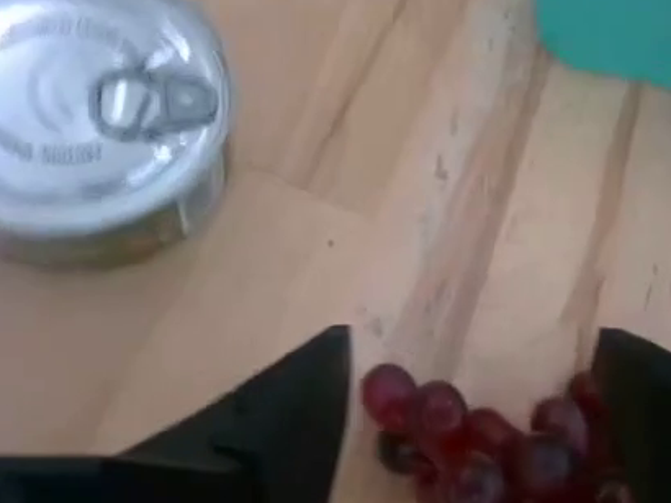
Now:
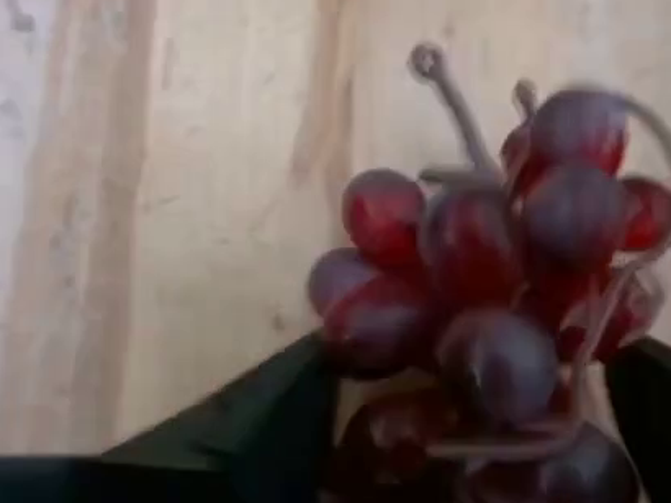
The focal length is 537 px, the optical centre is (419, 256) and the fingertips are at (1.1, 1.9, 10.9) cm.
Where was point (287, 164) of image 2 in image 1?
[558, 313]
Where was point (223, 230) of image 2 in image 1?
[517, 337]
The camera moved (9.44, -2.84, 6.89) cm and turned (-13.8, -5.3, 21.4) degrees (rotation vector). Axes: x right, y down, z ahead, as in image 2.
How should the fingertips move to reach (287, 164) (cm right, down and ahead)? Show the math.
Match in image 1: (558, 313)
Lens distortion: small
Without the rotation = (558, 313) rotated by (13.8, 5.3, -21.4) degrees = (601, 119)
Shift in x = 601 - 287 = 314 px
Pixels from centre = 601 - 419 = 182 px
Depth = (focal length · move right - pixels from centre · move ahead) / shift = (537 · 9.44 - 182 · 6.89) / 314 = (5069.28 - 1253.98) / 314 = 3815.3 / 314 = 12.2 cm
Right of the camera = (x - centre x) · depth / focal length = (287 - 419) · 12.2 / 537 = -3.0 cm
Down from the camera = (y - centre y) · depth / focal length = (164 - 256) · 12.2 / 537 = -2.1 cm
From the fingertips = (right, down, depth) - fingertips = (-3.0, -2.1, 12.2) - (1.1, 1.9, 10.9) = (-4.1, -4.0, 1.3) cm
If I closed now, would that point be between the fingertips? no
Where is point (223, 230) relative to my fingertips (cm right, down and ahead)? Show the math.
Match in image 1: (517, 337)
Lens distortion: small
Without the rotation = (517, 337) rotated by (13.8, 5.3, -21.4) degrees = (568, 158)
Shift in x = 568 - 223 = 345 px
Pixels from centre = 568 - 419 = 149 px
Depth = (focal length · move right - pixels from centre · move ahead) / shift = (537 · 9.44 - 149 · 6.89) / 345 = (5069.28 - 1026.61) / 345 = 4042.67 / 345 = 11.7 cm
Right of the camera = (x - centre x) · depth / focal length = (223 - 419) · 11.7 / 537 = -4.3 cm
Down from the camera = (y - centre y) · depth / focal length = (230 - 256) · 11.7 / 537 = -0.6 cm
From the fingertips = (right, down, depth) - fingertips = (-4.3, -0.6, 11.7) - (1.1, 1.9, 10.9) = (-5.4, -2.5, 0.8) cm
If I closed now, would that point be between the fingertips? no
